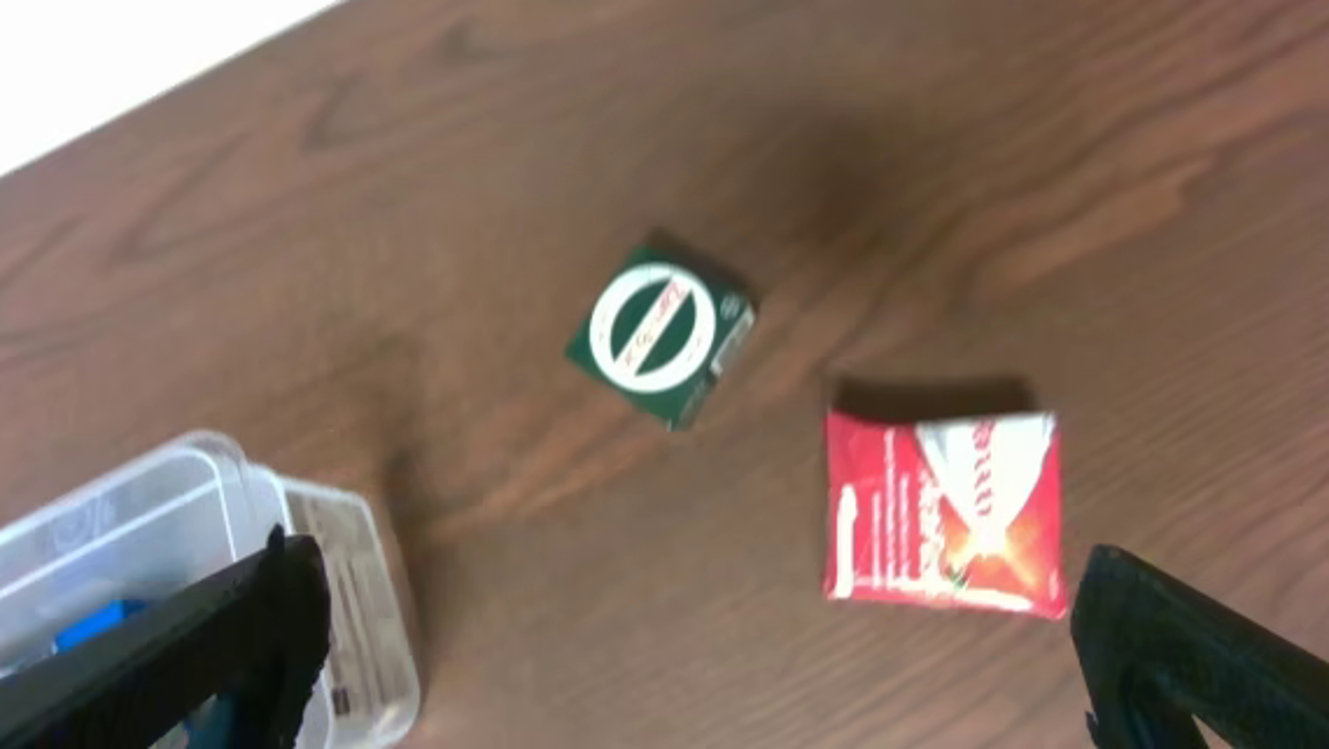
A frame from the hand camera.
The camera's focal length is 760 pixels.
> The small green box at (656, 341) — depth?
325 mm
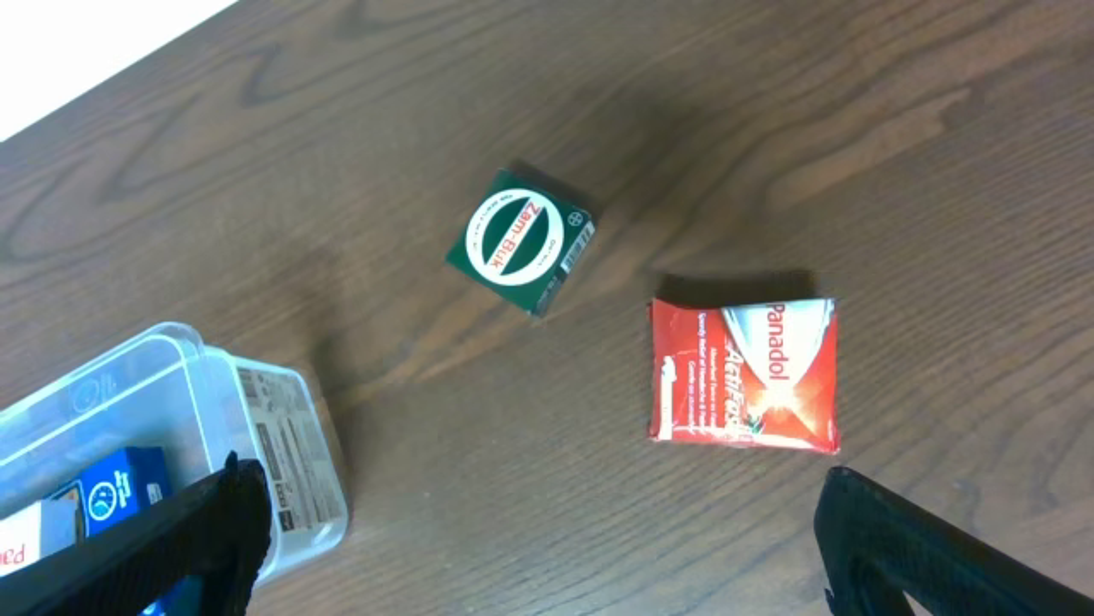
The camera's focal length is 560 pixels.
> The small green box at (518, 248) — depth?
305 mm
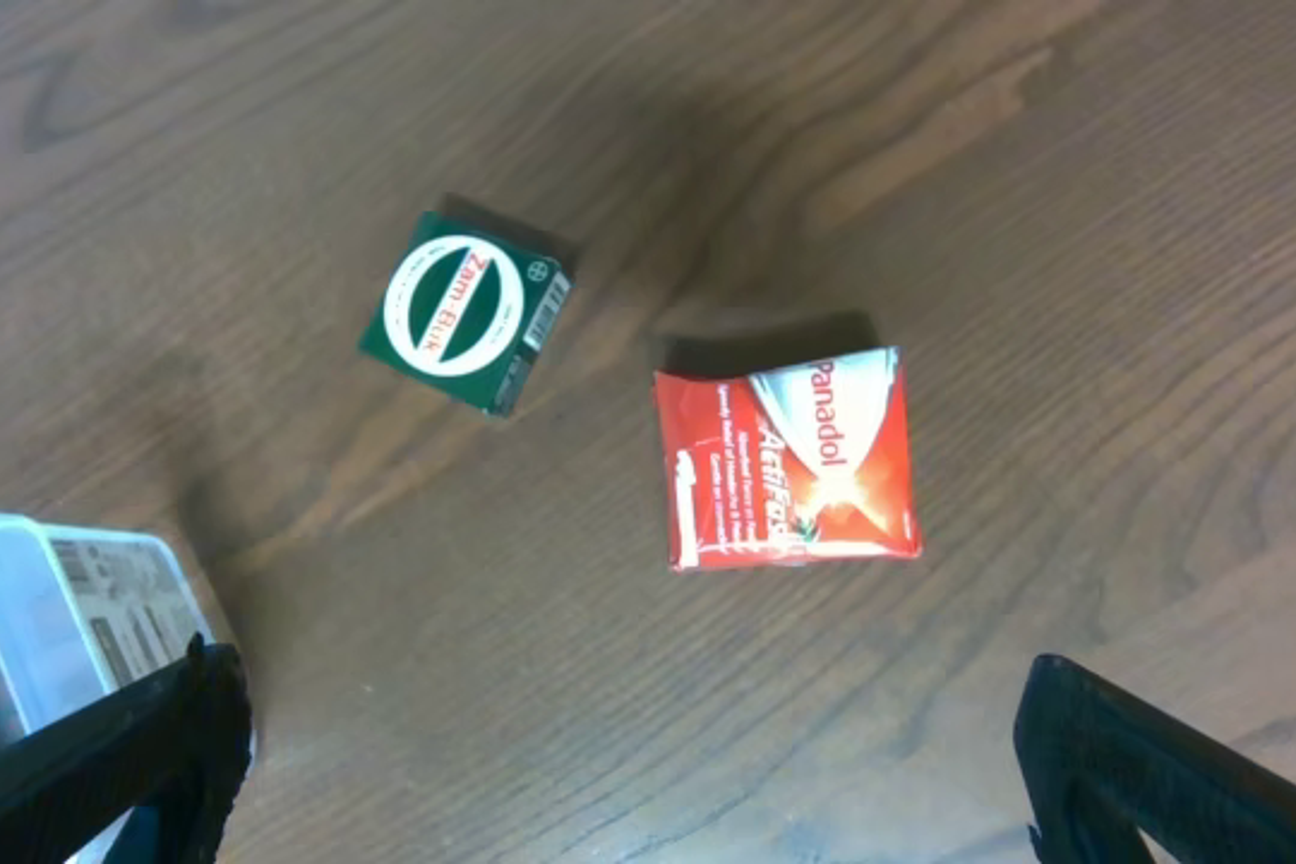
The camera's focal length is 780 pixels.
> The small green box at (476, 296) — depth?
297 mm
